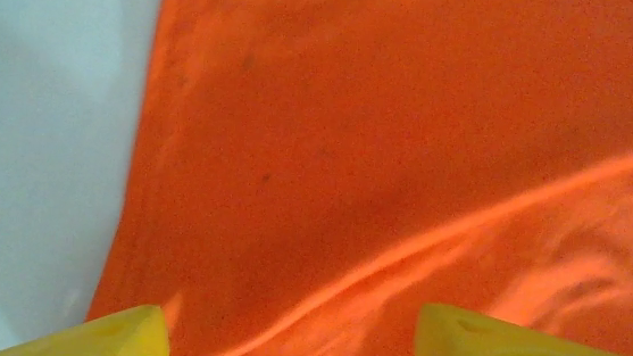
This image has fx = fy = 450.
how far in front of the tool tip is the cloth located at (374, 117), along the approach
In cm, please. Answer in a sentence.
The approach depth from the fingertips to the cloth located at (374, 117) is about 10.7 cm.
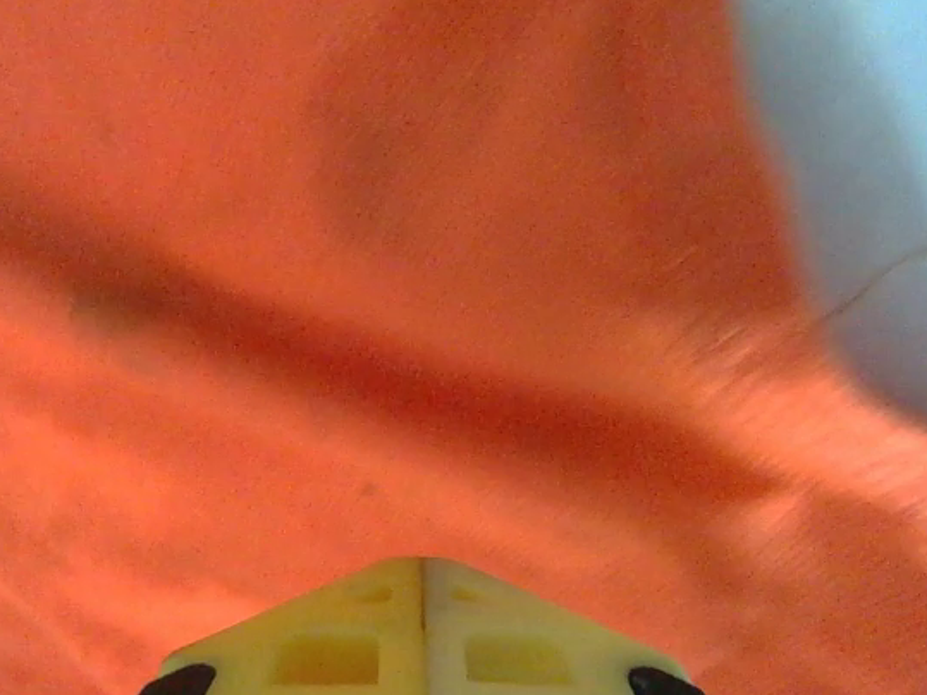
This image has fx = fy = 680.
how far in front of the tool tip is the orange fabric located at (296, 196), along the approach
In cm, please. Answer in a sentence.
The approach depth from the fingertips to the orange fabric located at (296, 196) is about 6.3 cm.
